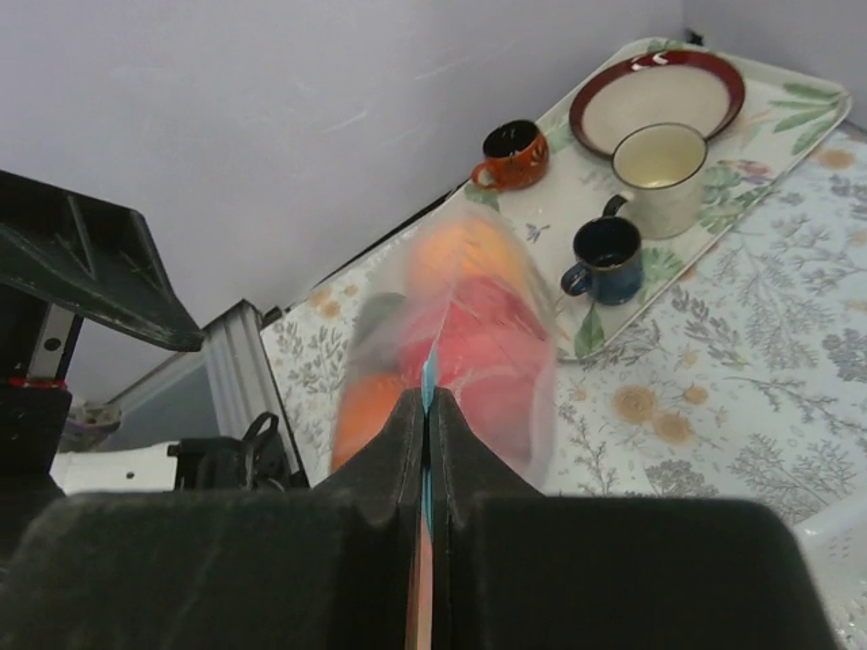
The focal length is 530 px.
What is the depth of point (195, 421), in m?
0.71
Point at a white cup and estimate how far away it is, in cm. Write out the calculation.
Pixel: (657, 161)
Opposite edges: (647, 237), (666, 123)
Size in the image = sqrt((666 - 647)^2 + (237 - 123)^2) = 116 px
Actual size: about 11.5 cm
Distance = focal length * actual size / size in the image = 530 * 11.5 / 116 = 52.5 cm
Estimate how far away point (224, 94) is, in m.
0.58
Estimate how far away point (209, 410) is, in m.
0.71
